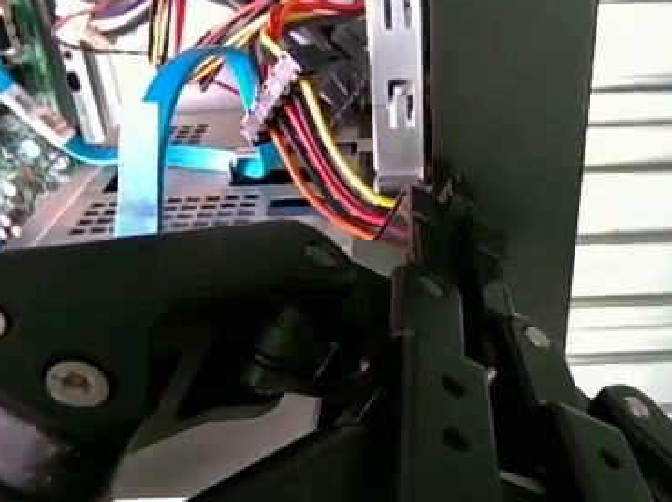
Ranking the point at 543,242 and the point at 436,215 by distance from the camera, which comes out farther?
The point at 543,242
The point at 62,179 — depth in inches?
13.7 inches
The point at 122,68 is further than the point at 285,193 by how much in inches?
3.1 inches
